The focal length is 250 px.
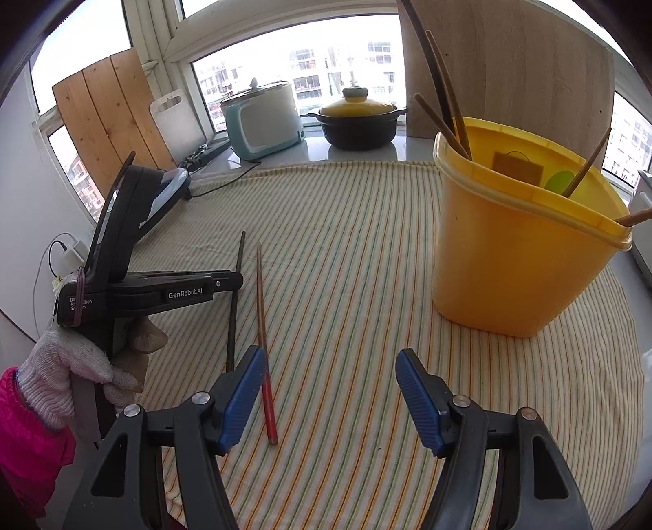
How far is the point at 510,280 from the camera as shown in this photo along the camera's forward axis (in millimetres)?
130

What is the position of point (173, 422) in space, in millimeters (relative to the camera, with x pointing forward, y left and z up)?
(61, 50, -44)

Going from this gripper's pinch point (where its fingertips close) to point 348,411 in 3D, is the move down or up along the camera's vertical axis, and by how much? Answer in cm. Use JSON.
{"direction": "down", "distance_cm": 5.8}

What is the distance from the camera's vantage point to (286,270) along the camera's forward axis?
0.265m

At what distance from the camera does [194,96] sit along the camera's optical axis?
53.3 cm

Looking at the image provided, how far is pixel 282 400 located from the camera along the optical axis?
182 mm

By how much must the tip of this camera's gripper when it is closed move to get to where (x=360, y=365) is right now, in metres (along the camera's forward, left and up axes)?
(0.063, -0.024, -0.028)

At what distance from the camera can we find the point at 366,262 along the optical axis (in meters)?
0.257

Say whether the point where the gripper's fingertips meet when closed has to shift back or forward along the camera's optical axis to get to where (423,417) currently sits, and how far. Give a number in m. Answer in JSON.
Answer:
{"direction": "back", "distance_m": 0.055}

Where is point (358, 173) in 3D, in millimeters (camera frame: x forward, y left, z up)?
(371, -48, 176)

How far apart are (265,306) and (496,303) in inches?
8.00

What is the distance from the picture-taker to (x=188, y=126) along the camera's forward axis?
0.574 m

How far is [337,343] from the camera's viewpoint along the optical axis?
20.7 centimetres

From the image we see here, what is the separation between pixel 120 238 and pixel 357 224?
9.70 inches

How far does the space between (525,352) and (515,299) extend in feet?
0.237

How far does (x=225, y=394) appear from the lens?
7.7cm

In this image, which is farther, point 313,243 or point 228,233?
point 228,233

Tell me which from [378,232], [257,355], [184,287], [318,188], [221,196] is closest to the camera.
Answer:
[257,355]

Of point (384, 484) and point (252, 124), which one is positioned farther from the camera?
point (252, 124)

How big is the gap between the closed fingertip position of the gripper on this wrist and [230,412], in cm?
6.8

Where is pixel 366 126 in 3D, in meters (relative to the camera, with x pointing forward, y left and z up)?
(0.390, -0.068, 0.285)

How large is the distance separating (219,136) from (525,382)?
916 mm

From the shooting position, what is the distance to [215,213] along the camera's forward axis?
363 millimetres

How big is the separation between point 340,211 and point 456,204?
20.7cm

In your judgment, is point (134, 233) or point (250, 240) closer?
point (134, 233)

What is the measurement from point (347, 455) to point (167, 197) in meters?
0.443

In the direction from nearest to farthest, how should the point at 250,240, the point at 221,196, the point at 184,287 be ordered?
the point at 184,287
the point at 250,240
the point at 221,196
